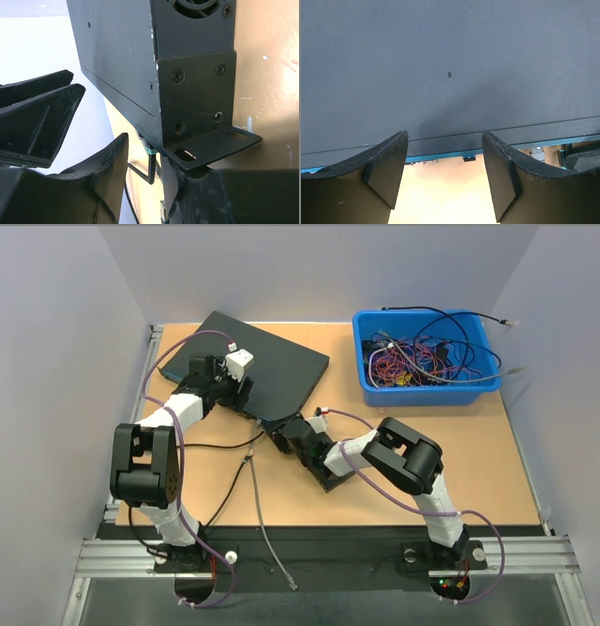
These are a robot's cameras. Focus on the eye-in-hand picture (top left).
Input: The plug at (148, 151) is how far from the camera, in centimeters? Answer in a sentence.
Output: The estimated depth of the plug at (148, 151) from the camera is 14.9 cm.
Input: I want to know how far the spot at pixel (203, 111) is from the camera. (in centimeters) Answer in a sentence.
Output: The spot at pixel (203, 111) sits 8.7 cm from the camera.
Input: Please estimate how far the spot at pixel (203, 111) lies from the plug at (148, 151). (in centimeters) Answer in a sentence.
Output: The distance of the spot at pixel (203, 111) from the plug at (148, 151) is about 7.4 cm.
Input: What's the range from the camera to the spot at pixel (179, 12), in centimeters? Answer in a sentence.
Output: Relative to the camera, the spot at pixel (179, 12) sits at a depth of 7.1 cm.
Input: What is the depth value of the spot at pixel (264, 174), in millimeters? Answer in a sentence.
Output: The spot at pixel (264, 174) sits 33 mm from the camera.
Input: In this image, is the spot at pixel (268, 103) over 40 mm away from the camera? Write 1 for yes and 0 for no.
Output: 1
